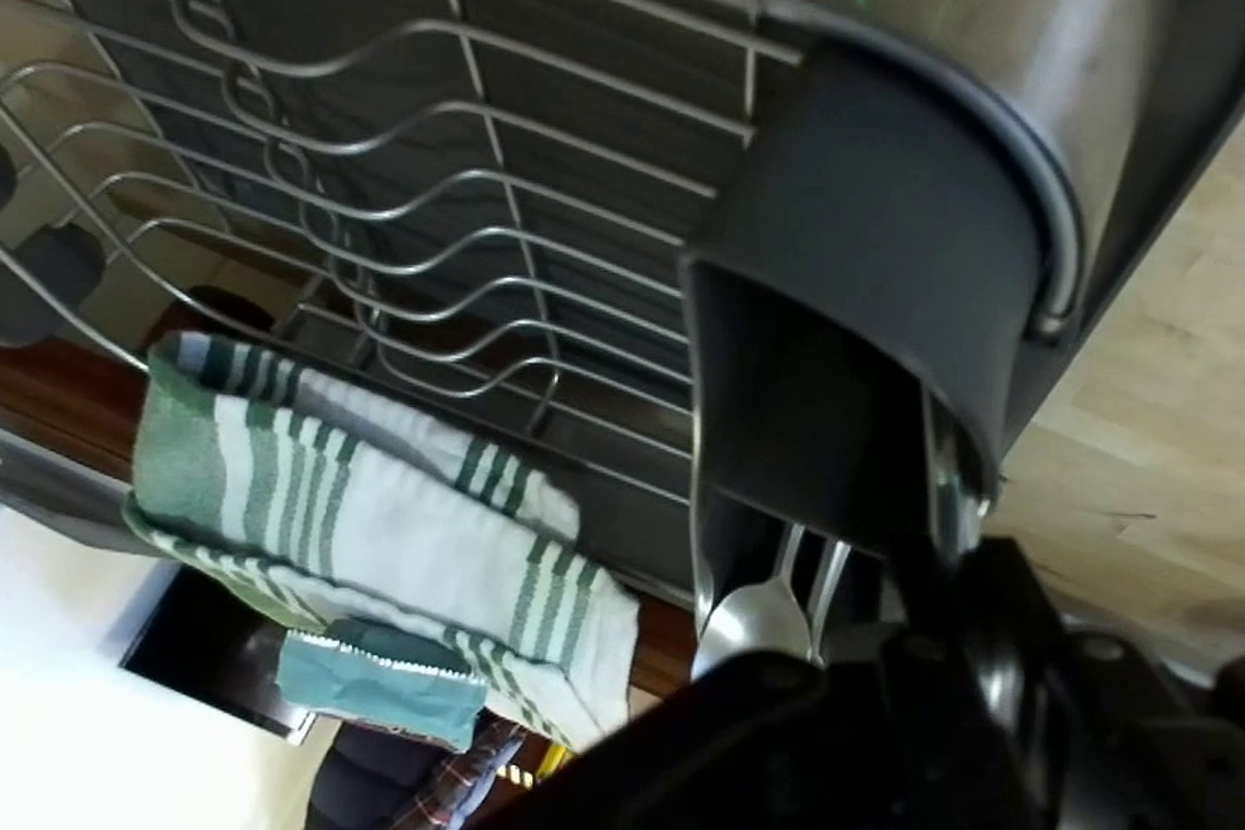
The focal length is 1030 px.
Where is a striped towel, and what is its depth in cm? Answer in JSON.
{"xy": [344, 506], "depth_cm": 43.5}
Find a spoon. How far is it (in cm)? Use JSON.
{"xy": [758, 619], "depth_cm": 30.7}
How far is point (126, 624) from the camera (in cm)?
259.7
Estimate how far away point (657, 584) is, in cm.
43.3
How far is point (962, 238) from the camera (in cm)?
14.8
